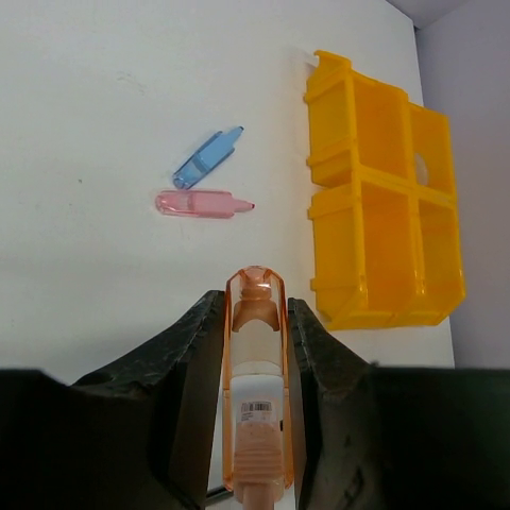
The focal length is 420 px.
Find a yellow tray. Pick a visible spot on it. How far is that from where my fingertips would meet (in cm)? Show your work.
Where the fingertips would meet: pixel (255, 305), depth: about 14.9 cm
Yellow tray: pixel (323, 255), depth: about 50.4 cm
Forward = object depth - fingertip depth = 50.4 - 14.9 = 35.5 cm
Right of the fingertips: about 6.8 cm
Down from the fingertips: about -2.1 cm
Distance = sqrt(forward^2 + right^2 + down^2) = sqrt(35.5^2 + 6.8^2 + (-2.1)^2) = 36.2 cm
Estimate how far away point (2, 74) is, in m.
0.321
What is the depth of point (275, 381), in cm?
15.1
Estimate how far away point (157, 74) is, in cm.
41.1
